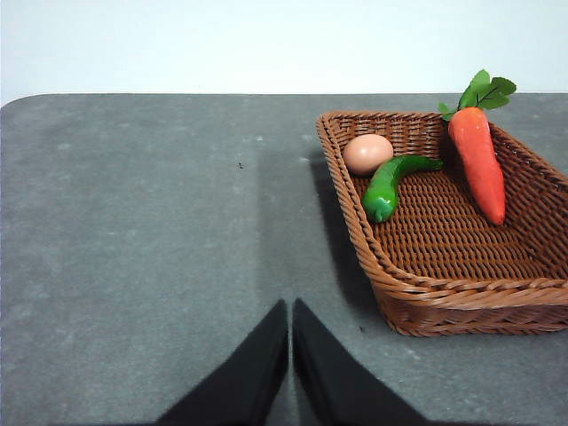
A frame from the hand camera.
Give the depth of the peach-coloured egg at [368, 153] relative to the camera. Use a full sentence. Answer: The camera sees the peach-coloured egg at [368, 153] at a depth of 0.43 m.
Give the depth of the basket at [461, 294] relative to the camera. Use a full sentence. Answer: The camera sees the basket at [461, 294] at a depth of 0.22 m.
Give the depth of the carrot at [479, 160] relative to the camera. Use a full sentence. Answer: The camera sees the carrot at [479, 160] at a depth of 0.40 m.
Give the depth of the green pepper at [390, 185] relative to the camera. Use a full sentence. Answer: The camera sees the green pepper at [390, 185] at a depth of 0.36 m.
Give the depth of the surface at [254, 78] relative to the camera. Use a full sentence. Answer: The camera sees the surface at [254, 78] at a depth of 0.73 m.
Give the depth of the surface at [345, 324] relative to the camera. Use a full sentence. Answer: The camera sees the surface at [345, 324] at a depth of 0.28 m.
